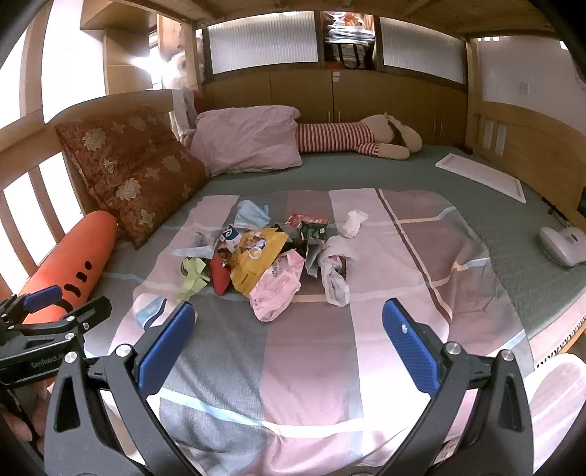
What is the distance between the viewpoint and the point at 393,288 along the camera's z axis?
1.137ft

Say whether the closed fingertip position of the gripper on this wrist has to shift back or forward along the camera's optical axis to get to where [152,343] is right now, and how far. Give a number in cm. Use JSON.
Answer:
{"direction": "back", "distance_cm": 6.1}

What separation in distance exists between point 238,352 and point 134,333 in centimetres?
19.4

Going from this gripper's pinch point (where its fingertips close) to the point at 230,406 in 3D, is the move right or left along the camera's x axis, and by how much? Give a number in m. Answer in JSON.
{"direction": "left", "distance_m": 0.073}

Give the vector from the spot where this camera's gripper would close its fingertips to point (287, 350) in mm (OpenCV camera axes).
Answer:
(-5, 114, 148)

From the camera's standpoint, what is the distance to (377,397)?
0.674 feet

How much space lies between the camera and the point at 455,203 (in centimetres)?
57.2

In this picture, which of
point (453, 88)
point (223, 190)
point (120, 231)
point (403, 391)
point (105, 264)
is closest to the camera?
point (403, 391)

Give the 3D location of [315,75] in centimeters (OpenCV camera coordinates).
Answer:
(15.3, -99.6, 111.3)

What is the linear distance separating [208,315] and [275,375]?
0.147 metres

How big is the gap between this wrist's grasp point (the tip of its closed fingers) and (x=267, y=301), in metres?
0.198

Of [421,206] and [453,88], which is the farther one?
[453,88]

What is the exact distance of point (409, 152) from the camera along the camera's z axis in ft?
3.079

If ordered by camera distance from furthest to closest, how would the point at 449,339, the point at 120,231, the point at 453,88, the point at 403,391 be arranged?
the point at 453,88 > the point at 120,231 > the point at 449,339 > the point at 403,391

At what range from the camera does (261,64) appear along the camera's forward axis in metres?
1.134

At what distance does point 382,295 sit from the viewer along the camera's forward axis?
1.110ft

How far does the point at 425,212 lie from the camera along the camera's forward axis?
524mm

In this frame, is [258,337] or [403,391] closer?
[403,391]

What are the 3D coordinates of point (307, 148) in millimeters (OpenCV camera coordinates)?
(83, -427, 1016)

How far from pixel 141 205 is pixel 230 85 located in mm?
1098

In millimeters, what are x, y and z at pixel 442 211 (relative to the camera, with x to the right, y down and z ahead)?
(409, -72, 503)

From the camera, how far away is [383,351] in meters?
0.257

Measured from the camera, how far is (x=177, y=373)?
24.2cm

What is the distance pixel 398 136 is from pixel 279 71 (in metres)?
0.809

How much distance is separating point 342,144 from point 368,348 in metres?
0.972

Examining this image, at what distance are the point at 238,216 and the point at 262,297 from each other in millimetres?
194

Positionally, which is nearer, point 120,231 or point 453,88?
point 120,231
